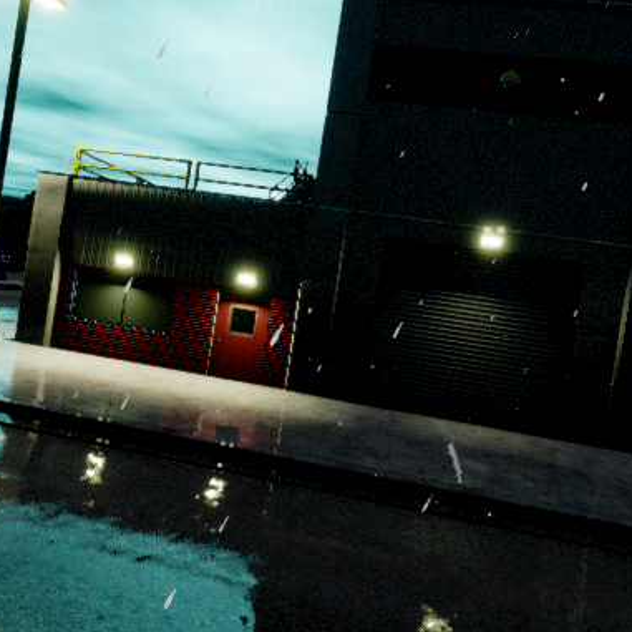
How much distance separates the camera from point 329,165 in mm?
13742

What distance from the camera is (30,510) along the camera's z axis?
637cm

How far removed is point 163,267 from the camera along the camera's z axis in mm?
14773

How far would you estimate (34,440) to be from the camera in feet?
28.2

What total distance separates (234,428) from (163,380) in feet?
12.8

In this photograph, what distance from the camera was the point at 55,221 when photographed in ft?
49.3

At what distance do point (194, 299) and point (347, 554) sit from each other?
9.62 m

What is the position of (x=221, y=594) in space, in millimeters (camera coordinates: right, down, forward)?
(-910, 2676, 5283)

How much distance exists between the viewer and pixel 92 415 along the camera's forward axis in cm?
938

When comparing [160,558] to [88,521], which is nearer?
[160,558]

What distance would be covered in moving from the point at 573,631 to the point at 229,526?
390 cm

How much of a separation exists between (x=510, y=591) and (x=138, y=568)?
4.07 m

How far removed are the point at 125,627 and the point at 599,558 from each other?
6147 mm

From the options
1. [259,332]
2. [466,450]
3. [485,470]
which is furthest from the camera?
[259,332]

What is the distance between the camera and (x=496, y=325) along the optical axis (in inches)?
541

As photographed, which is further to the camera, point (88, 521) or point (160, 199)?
point (160, 199)

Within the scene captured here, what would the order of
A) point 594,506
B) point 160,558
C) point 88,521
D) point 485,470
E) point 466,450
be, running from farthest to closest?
1. point 466,450
2. point 485,470
3. point 594,506
4. point 88,521
5. point 160,558

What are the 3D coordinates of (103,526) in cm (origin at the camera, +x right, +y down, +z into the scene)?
(-243, 240, 624)

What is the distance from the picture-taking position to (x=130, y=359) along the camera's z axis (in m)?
15.0

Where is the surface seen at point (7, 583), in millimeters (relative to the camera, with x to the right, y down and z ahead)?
(-2798, 2410, 4982)

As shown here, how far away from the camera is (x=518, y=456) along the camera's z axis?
35.9ft

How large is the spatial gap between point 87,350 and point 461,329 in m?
10.4

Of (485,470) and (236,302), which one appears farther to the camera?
(236,302)
